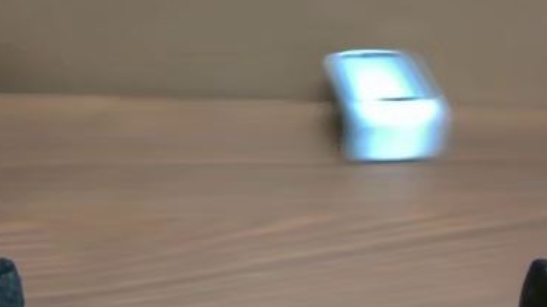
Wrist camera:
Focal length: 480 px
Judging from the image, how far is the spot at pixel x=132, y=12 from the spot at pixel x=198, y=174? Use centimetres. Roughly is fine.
It comes to 24 centimetres.
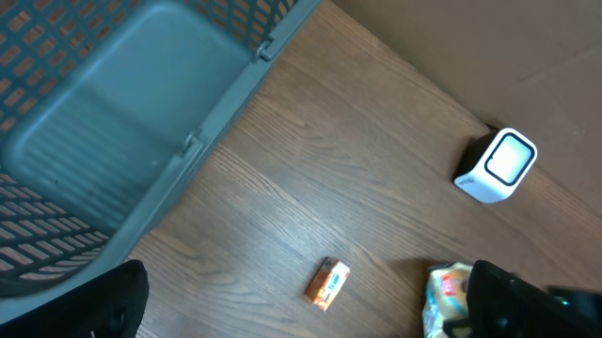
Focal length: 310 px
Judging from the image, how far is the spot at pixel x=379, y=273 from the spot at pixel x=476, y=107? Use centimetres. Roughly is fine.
It comes to 40 centimetres.
